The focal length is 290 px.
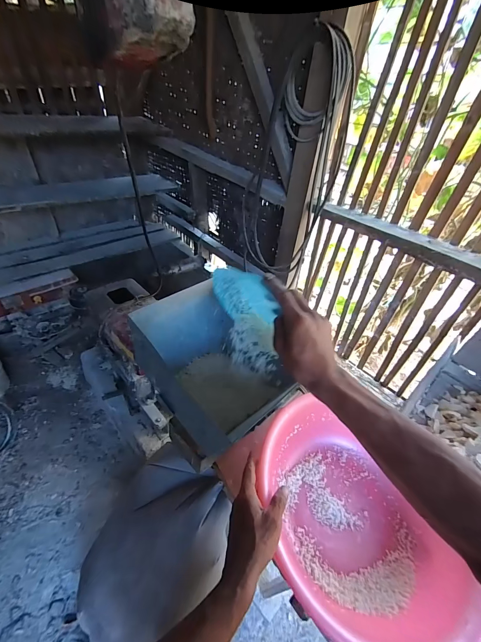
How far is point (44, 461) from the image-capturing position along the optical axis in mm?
1297

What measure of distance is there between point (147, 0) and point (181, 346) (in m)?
0.54

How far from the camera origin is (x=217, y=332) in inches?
24.39

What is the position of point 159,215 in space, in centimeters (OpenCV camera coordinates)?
(-55.9, -73.3, 198.1)

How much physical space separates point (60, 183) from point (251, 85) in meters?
1.19

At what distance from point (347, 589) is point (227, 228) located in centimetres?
137.9

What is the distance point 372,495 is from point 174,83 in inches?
65.96

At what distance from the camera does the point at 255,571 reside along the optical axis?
0.33m

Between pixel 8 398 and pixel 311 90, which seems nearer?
pixel 311 90

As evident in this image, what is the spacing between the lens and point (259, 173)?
105.6 cm

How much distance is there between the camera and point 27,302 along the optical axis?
4.991 feet

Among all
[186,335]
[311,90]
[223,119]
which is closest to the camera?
[186,335]

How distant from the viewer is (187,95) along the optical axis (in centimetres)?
127.4

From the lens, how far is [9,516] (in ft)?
3.71

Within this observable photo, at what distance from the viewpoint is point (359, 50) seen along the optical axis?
0.78m

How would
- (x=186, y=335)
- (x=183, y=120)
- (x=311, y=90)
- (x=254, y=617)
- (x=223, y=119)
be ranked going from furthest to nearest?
(x=183, y=120) → (x=223, y=119) → (x=254, y=617) → (x=311, y=90) → (x=186, y=335)

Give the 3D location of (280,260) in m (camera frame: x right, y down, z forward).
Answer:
(0.170, -0.257, 1.209)

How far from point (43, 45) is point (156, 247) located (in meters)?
0.95

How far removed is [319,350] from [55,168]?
71.69 inches

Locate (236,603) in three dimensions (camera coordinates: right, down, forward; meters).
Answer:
(-0.004, 0.305, 0.308)

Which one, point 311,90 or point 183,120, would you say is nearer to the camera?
point 311,90

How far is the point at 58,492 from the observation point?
1212 millimetres

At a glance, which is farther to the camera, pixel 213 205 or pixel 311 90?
pixel 213 205
